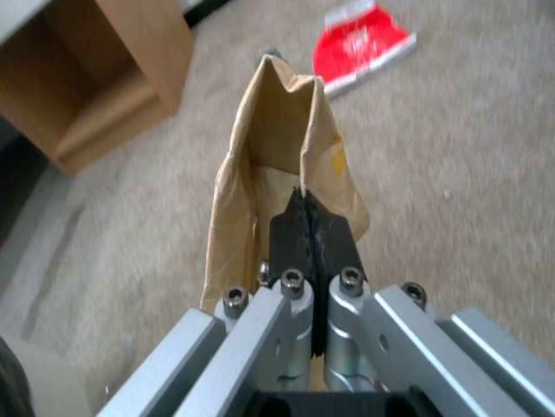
**Question:** Is point (87, 300) set back farther from the camera than point (537, 178)? Return a boolean.
**Answer:** True

**Question:** how far away is point (495, 41) from point (537, 178)
Measure in centimetres.
**Answer:** Around 19 cm.

**Question:** Determine whether point (477, 212) or point (152, 55) is closer to the camera.
**Answer:** Point (477, 212).

**Question:** distance from camera to point (145, 332)? Measure in centimetres.
**Answer:** Around 42 cm.

**Question:** So how far away from us is point (170, 95) in this picture? Measure in centimetres.
**Answer:** Around 73 cm.

